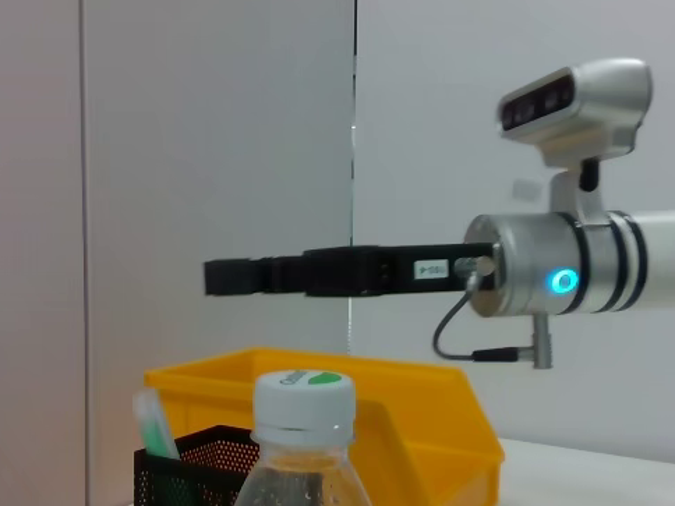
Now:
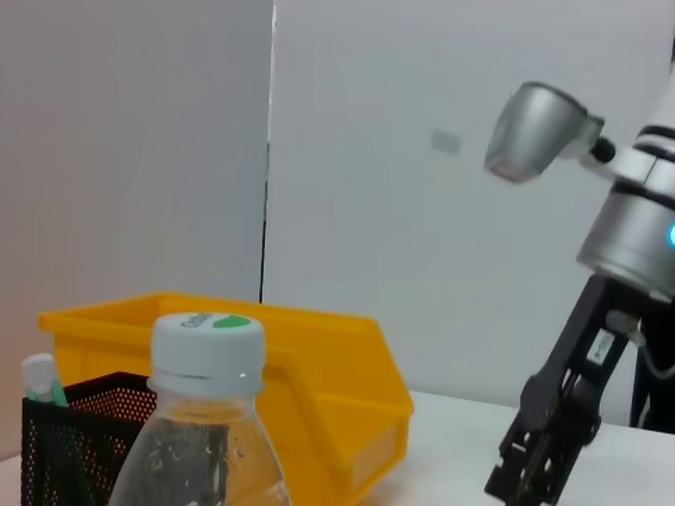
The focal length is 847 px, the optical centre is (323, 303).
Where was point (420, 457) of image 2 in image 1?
[513, 505]
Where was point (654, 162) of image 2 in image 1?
moved
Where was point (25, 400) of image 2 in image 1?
[139, 453]
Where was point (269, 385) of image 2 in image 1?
[360, 435]
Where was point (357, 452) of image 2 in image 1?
[448, 500]
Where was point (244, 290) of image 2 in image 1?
[333, 342]
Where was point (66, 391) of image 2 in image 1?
[176, 443]
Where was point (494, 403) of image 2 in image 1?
[588, 449]
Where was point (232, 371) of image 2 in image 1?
[326, 424]
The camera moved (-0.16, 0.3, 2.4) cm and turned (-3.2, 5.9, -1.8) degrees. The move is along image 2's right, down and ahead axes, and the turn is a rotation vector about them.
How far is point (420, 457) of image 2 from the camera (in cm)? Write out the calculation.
Match in image 1: (513, 505)
Lens distortion: small
Corrected for the turn = (513, 505) rotated by (3.2, -5.9, 1.8) degrees = (416, 457)
Shift in x = 416 - 420 = -4 px, too small to triangulate
Estimated depth: about 68.0 cm
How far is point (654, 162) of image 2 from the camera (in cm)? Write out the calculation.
Match in image 1: it moved, so can't triangulate
Estimated depth: about 41.4 cm
